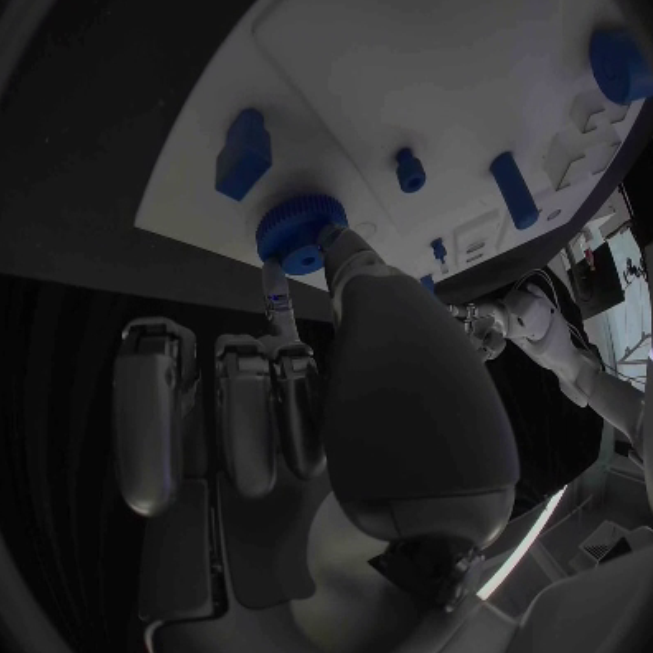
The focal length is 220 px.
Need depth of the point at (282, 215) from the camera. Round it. 0.12 meters.
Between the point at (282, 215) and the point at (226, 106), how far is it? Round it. 0.06 meters.
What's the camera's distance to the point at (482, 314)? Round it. 0.37 meters.
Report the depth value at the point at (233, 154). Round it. 0.07 meters.
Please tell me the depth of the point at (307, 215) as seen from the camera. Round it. 0.12 meters.
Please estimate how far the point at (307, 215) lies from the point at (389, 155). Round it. 0.05 meters.
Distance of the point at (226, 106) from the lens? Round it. 0.07 meters.
